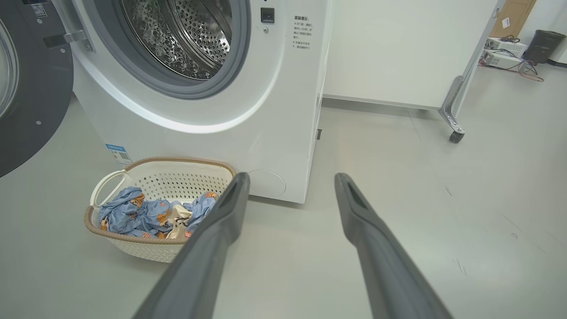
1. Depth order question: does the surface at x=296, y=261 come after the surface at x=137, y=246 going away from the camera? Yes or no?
Yes.
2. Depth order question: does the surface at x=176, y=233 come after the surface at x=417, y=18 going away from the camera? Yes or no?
No.
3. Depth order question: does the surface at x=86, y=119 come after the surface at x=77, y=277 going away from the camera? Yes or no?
Yes.
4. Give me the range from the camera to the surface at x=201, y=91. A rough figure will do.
About 44 cm.
